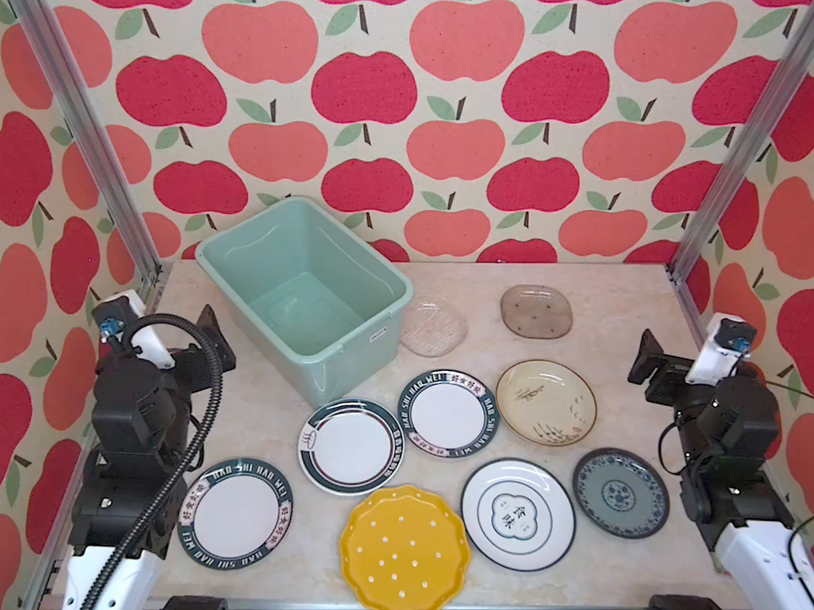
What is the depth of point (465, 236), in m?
1.226
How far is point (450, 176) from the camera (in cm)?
110.3
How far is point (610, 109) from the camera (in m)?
1.000
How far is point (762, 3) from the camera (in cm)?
86.2
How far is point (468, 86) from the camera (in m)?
0.975
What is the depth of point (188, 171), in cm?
109.3
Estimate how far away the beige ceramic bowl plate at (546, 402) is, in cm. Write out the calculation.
Physical size ~ 17.7 cm
Opposite edges: (497, 389), (596, 416)
Size in pixels = sqrt((596 - 497)**2 + (416 - 389)**2) = 103 px
Focal length ~ 550 px
Distance from the camera = focal length * physical size / size in pixels = 550 * 17.7 / 103 = 94.5 cm
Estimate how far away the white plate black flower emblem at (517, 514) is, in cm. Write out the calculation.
Physical size ~ 17.7 cm
Opposite edges: (517, 456), (517, 571)
Size in pixels = 571 - 456 = 115 px
Distance from the camera = focal length * physical size / size in pixels = 550 * 17.7 / 115 = 84.7 cm
